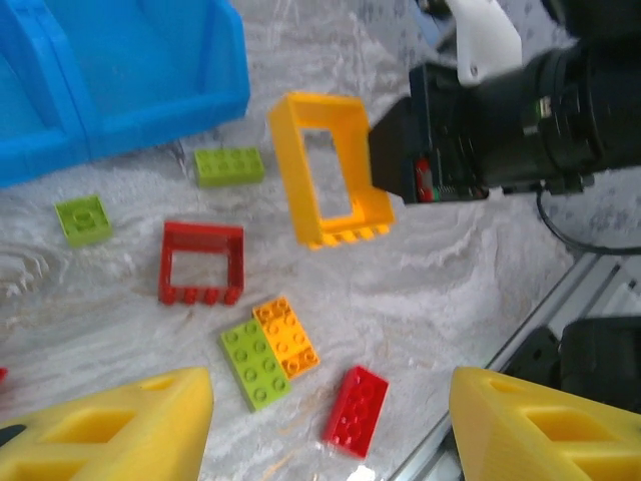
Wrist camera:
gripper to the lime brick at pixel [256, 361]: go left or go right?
Left.
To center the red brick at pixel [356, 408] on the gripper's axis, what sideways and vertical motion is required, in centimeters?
Right 2 centimetres / down 18 centimetres.
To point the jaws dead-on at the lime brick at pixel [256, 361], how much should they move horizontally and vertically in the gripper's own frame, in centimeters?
Left 6 centimetres / down 14 centimetres.
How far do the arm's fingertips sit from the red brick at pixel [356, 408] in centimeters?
24 centimetres.
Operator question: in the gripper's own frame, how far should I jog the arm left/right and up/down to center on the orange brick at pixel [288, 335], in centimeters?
Left 3 centimetres / down 14 centimetres.
